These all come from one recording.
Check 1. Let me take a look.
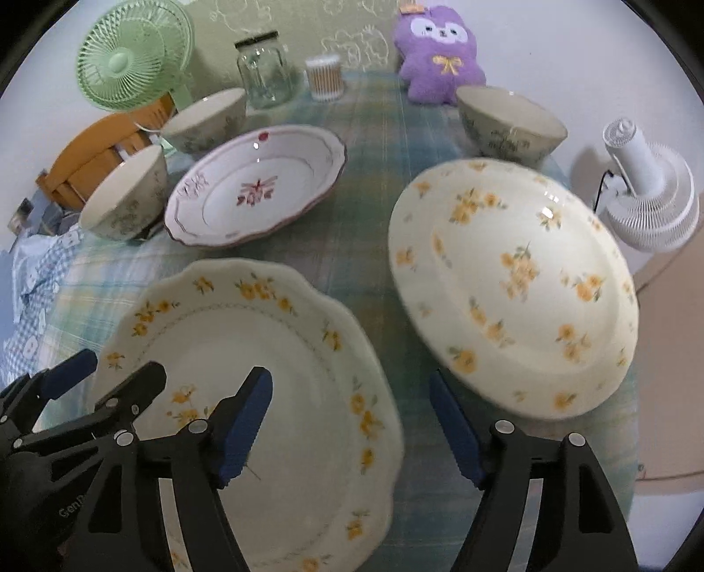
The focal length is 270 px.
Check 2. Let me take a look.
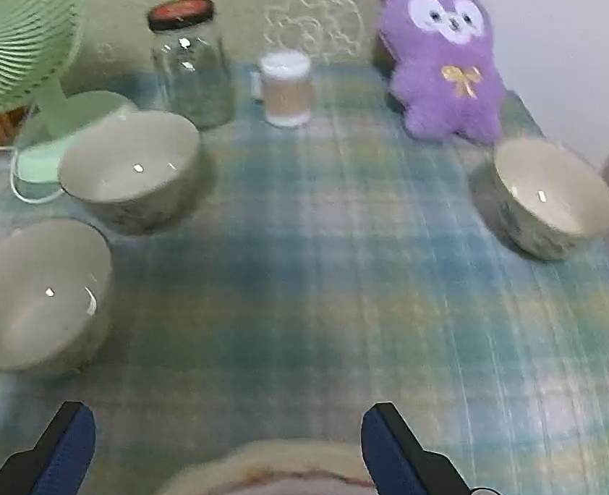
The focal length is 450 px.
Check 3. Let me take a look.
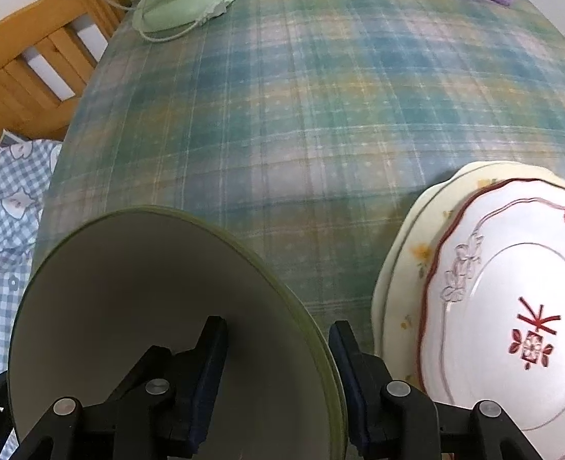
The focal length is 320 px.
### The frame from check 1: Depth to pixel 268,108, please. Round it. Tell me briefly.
The estimated depth of pixel 268,108 from the camera is 14in.

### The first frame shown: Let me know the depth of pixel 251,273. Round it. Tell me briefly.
The camera sees pixel 251,273 at a depth of 6in.

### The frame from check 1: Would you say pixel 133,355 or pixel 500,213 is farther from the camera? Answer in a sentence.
Depth comparison of pixel 133,355 and pixel 500,213: the farther is pixel 500,213.

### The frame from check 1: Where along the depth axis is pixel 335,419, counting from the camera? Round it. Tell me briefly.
The distance between the lens and pixel 335,419 is 6in.

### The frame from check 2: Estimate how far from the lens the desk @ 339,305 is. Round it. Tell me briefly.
The depth at the desk @ 339,305 is 13in.

